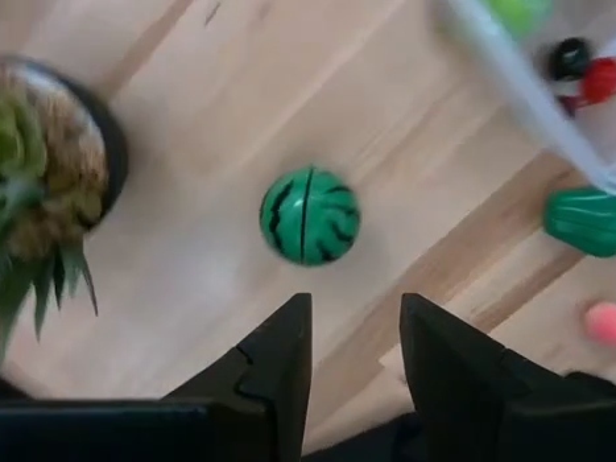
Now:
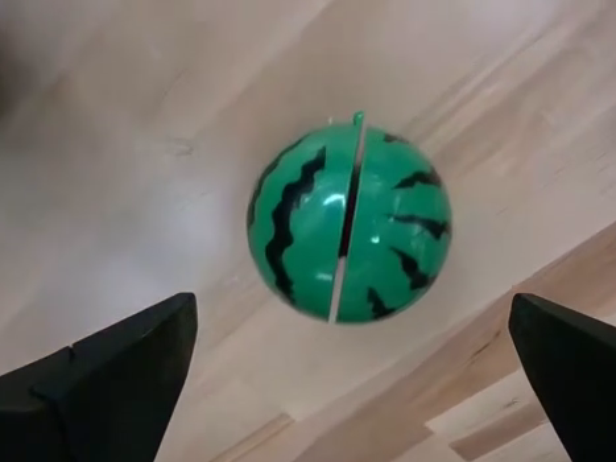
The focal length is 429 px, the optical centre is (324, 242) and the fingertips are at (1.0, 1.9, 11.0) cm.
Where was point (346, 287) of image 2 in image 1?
[307, 242]
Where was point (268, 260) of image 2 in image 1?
[270, 231]
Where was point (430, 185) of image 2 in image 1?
[344, 191]
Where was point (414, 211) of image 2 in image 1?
[340, 203]
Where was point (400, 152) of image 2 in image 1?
[328, 178]
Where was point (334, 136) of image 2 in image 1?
[298, 173]
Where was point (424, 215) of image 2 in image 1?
[342, 205]
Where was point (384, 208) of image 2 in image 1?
[321, 203]
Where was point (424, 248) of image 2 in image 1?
[346, 221]
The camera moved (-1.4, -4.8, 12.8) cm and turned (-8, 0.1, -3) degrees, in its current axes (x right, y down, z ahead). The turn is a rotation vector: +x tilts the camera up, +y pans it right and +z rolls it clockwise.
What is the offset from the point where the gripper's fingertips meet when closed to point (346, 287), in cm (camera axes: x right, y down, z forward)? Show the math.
Match in image 1: (307, 242)
Lens distortion: small
Without the rotation = (307, 242) rotated by (8, -0.1, 3) degrees = (308, 181)
Disparity in y = 181 - 287 = -106 px
Pixels from centre = 181 - 242 = -61 px
Depth = (focal length * move down - pixels from centre * move ahead) / disparity = (429 * (-4.8) - (-61) * 12.8) / (-106) = (-2059.2 - (-780.8)) / (-106) = -1278.4 / (-106) = 12.1 cm
Right of the camera = (x - centre x) * depth / focal length = (346 - 324) * 12.1 / 429 = 0.6 cm
Down from the camera = (y - centre y) * depth / focal length = (287 - 242) * 12.1 / 429 = 1.3 cm
Offset = (right, down, depth) - fingertips = (0.6, 1.3, 12.1) - (1.0, 1.9, 11.0) = (-0.4, -0.6, 1.1) cm
If I closed now, would that point be between the fingertips? maybe
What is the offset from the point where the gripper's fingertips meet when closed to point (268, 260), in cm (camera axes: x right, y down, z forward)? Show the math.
Match in image 1: (270, 231)
Lens distortion: small
Without the rotation = (270, 231) rotated by (8, -0.1, 3) degrees = (271, 168)
Disparity in y = 168 - 260 = -92 px
Pixels from centre = 168 - 242 = -74 px
Depth = (focal length * move down - pixels from centre * move ahead) / disparity = (429 * (-4.8) - (-74) * 12.8) / (-92) = (-2059.2 - (-947.2)) / (-92) = -1112 / (-92) = 12.1 cm
Right of the camera = (x - centre x) * depth / focal length = (268 - 324) * 12.1 / 429 = -1.6 cm
Down from the camera = (y - centre y) * depth / focal length = (260 - 242) * 12.1 / 429 = 0.5 cm
Offset = (right, down, depth) - fingertips = (-1.6, 0.5, 12.1) - (1.0, 1.9, 11.0) = (-2.6, -1.4, 1.1) cm
If I closed now, would that point be between the fingertips? no
